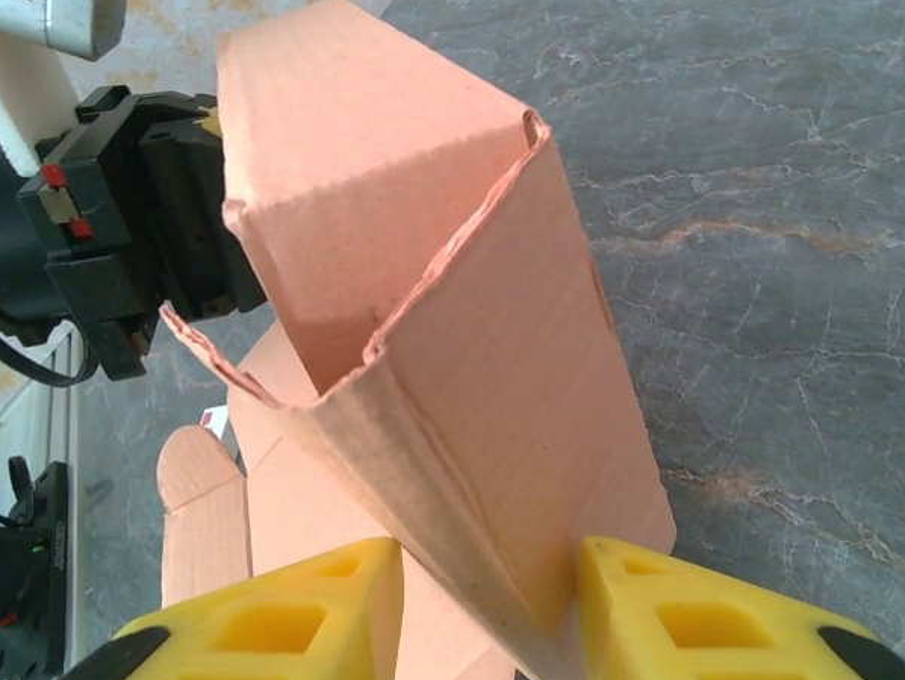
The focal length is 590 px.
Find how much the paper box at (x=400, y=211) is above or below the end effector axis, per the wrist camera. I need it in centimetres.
up by 5.5 centimeters
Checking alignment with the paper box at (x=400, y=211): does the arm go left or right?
left
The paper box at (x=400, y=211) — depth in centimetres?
7.5 centimeters
